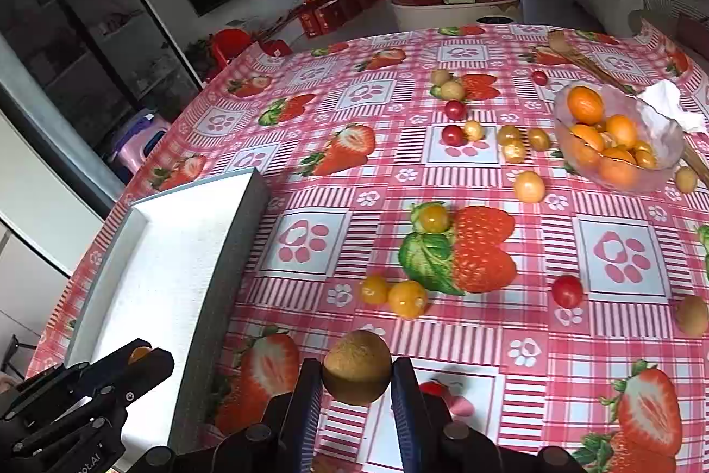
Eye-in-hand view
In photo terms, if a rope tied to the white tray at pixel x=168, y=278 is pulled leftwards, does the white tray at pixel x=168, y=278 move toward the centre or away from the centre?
away from the centre
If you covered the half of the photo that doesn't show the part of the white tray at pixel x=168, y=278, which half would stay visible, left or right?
left
